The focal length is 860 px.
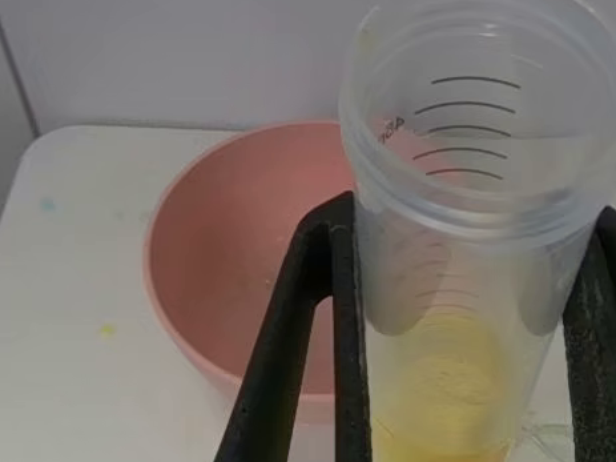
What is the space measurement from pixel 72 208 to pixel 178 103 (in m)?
0.083

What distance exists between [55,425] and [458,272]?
345 mm

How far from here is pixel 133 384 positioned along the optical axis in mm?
420

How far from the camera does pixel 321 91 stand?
483 millimetres

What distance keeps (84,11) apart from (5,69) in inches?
2.59

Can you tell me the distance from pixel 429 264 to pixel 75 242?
0.387 meters

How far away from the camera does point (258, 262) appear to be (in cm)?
43.7

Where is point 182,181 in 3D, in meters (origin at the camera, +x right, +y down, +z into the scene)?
(-0.055, -0.022, 0.394)

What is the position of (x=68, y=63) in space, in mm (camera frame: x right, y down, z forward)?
(-127, -90, 475)

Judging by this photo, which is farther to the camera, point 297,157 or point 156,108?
point 156,108

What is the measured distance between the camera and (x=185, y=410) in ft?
1.352

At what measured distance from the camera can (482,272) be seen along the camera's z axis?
4.03 inches

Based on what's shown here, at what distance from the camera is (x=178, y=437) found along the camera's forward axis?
40.4cm

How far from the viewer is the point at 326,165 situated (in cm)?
42.5

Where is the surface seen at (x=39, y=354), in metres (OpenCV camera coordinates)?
(-0.130, 0.061, 0.430)

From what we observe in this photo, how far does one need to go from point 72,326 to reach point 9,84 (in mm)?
146

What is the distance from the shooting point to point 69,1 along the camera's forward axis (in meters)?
0.441

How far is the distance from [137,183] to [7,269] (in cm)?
8.2

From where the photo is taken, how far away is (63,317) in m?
0.441
